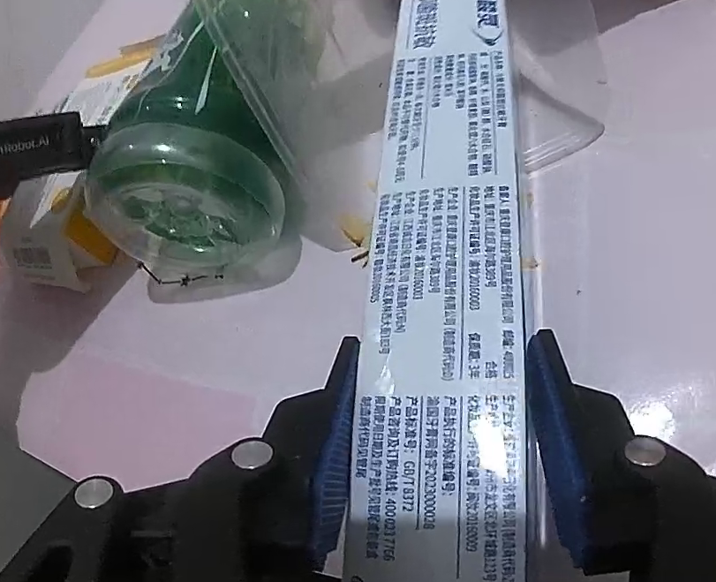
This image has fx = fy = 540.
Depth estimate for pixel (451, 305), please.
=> The depth of pixel (451, 305) is 10.8 centimeters.
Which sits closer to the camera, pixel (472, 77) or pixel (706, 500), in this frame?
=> The nearer to the camera, of pixel (472, 77) and pixel (706, 500), is pixel (706, 500).
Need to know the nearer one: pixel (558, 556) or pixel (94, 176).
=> Between pixel (94, 176) and pixel (558, 556), the nearer to the camera turns out to be pixel (558, 556).
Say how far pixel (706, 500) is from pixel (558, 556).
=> A string stretched from pixel (706, 500) to pixel (558, 556) would measure 7.5 centimeters.
